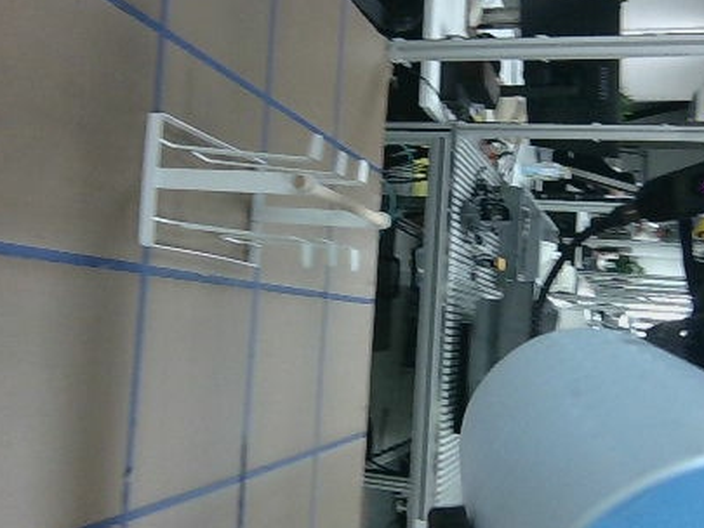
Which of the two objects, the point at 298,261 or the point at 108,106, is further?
the point at 298,261

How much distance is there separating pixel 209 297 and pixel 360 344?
0.529 metres

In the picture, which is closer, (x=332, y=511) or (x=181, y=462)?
(x=181, y=462)

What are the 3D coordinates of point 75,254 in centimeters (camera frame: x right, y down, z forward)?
(-23.8, -0.8, 71.7)

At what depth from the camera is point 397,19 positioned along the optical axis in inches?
58.72

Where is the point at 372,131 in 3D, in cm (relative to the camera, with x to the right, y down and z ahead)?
(3.7, -23.6, 143.1)

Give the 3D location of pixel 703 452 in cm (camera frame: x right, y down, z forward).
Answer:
(5.0, 2.7, 11.2)

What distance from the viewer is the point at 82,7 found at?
2.326 feet

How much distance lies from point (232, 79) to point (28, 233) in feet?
1.208

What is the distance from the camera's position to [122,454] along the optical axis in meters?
0.796

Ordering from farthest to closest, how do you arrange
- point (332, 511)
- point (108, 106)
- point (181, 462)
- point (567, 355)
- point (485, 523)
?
point (332, 511)
point (181, 462)
point (108, 106)
point (567, 355)
point (485, 523)

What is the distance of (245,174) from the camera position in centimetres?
76.3

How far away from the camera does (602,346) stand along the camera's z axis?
6.70 inches

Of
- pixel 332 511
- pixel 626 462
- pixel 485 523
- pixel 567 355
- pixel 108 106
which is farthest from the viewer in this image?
pixel 332 511

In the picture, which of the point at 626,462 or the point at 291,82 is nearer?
the point at 626,462

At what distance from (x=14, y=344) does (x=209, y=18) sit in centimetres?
43.1

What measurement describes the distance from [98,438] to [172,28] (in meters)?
0.412

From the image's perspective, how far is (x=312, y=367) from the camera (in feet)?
4.014

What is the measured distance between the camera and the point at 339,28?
126.7cm

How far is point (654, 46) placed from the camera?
1349 millimetres

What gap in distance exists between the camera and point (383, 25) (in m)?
1.479

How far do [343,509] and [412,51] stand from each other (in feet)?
2.697

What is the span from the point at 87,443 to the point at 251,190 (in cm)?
27.3
